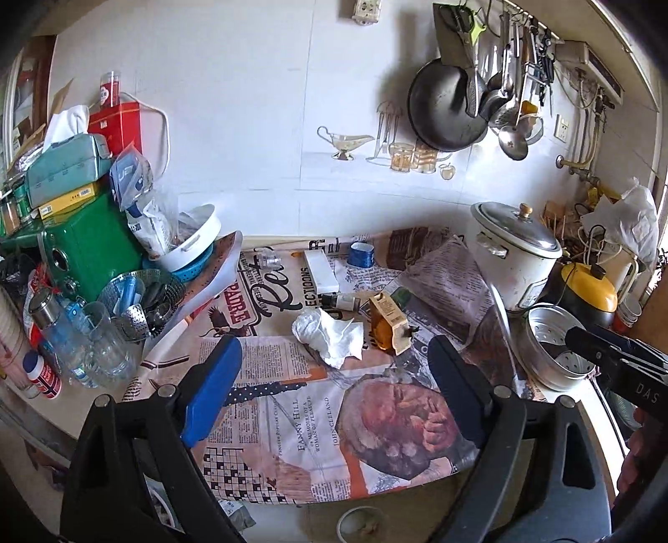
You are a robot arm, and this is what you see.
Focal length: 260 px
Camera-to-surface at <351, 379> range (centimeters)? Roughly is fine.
~38cm

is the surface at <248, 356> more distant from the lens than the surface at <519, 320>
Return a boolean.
false

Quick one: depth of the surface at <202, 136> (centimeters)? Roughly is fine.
~47cm

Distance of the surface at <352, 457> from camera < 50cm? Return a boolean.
true

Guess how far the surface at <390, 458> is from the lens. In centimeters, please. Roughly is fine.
~27cm

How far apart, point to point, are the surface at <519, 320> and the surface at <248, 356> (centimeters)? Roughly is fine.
~57cm

